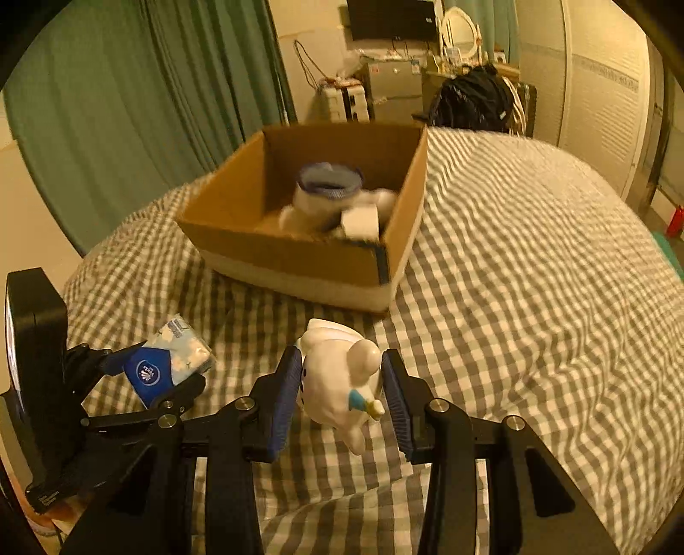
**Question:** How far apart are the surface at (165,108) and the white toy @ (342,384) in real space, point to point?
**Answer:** 231.9 centimeters

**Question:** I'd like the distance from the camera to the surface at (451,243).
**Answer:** 28.7 centimeters

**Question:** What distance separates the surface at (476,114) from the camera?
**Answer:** 97.2 centimeters

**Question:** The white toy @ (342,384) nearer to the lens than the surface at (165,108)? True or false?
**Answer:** true

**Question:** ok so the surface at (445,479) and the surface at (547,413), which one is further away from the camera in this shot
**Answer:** the surface at (547,413)

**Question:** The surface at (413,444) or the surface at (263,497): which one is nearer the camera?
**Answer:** the surface at (413,444)

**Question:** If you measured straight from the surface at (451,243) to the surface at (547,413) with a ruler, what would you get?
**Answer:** 21.2 centimeters

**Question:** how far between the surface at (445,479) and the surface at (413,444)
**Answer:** 1.7 centimeters

